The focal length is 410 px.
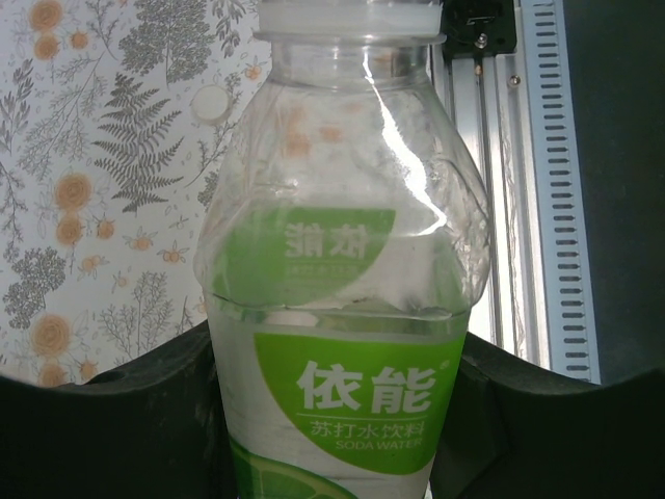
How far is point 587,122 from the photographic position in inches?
15.18

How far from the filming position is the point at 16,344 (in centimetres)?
40.1

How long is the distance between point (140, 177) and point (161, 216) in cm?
4.9

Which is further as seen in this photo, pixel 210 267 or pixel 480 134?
pixel 480 134

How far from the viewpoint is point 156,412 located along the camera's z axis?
64 mm

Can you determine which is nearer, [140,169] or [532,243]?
[532,243]

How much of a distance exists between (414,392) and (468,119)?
37.5 cm

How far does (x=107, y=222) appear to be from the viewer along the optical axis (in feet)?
1.354

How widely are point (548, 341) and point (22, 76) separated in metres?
0.609

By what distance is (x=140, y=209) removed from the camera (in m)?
0.412

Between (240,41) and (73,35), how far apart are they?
0.194 m

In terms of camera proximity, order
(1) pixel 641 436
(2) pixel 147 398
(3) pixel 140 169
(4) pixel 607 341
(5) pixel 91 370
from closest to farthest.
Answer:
(1) pixel 641 436 < (2) pixel 147 398 < (4) pixel 607 341 < (5) pixel 91 370 < (3) pixel 140 169

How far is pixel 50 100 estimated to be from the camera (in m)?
0.441

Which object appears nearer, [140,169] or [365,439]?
[365,439]

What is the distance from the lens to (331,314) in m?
0.069

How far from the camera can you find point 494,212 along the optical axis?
38.0 centimetres

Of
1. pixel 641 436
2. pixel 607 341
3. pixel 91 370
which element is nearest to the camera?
pixel 641 436

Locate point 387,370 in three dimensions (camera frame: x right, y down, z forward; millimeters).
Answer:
(10, 22, 73)

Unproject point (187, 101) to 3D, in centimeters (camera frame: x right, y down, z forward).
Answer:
(-14.8, -15.7, 42.6)

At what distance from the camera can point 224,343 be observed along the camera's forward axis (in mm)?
79

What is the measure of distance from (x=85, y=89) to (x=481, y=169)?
426 mm

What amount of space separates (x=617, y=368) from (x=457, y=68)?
1.033 ft

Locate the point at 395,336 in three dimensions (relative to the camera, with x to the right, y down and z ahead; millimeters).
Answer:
(11, 15, 69)
